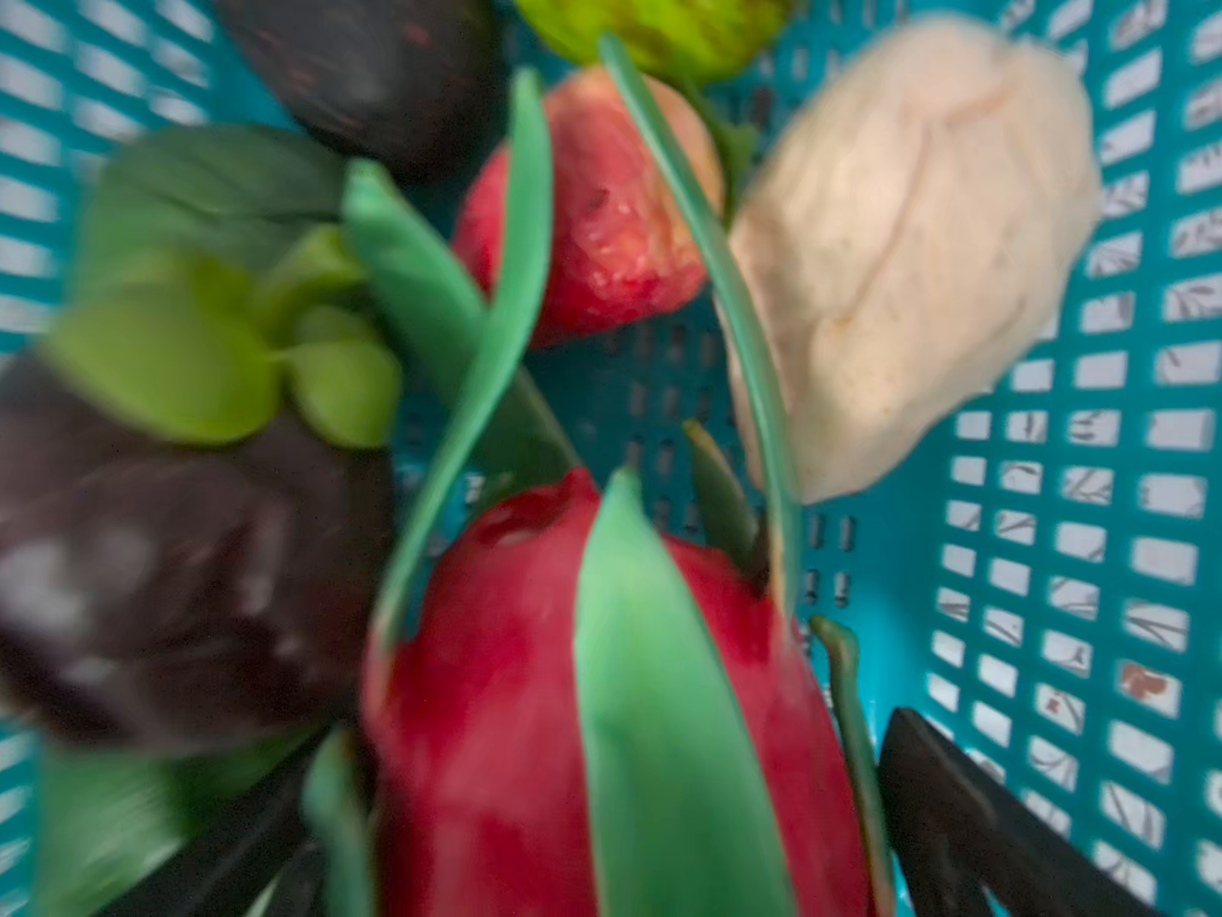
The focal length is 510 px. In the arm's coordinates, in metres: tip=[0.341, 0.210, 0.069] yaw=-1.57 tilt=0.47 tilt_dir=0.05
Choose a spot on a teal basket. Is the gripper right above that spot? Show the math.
Teal basket: at (1096, 581)
Going straight down, the gripper lands at: (625, 738)
Offset right in the image ≈ 0.091 m
Offset up in the image ≈ 0.026 m
Image right, in the arm's axes = (cos(yaw), sin(yaw)) = (cos(-1.57), sin(-1.57)) = (0.001, -1.000)
Image up, in the arm's axes = (-sin(yaw), cos(yaw)) = (1.000, 0.001)
Move = offset right · image right + offset up · image up = 0.091 · (0.001, -1.000) + 0.026 · (1.000, 0.001) = (0.026, -0.091) m
Goal = tip + move = (0.341, 0.210) + (0.026, -0.091) = (0.367, 0.119) m
Distance to move = √(0.026² + (-0.091)²) = 0.095 m
Lined up (within 0.02 m)? 0.095 ≥ 0.02, so no
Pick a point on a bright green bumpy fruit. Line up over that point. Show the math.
Bright green bumpy fruit: at (699, 40)
Going straight down, the gripper lands at: (625, 738)
Offset right in the image ≈ 0.014 m
Offset up in the image ≈ 0.124 m
Image right, in the arm's axes = (cos(yaw), sin(yaw)) = (cos(-1.57), sin(-1.57)) = (0.001, -1.000)
Image up, in the arm's axes = (-sin(yaw), cos(yaw)) = (1.000, 0.001)
Move = offset right · image right + offset up · image up = 0.014 · (0.001, -1.000) + 0.124 · (1.000, 0.001) = (0.124, -0.014) m
Goal = tip + move = (0.341, 0.210) + (0.124, -0.014) = (0.465, 0.196) m
Distance to move = √(0.124² + (-0.014)²) = 0.125 m
Lined up to begin with (within 0.02 m)? 0.125 ≥ 0.02, so no
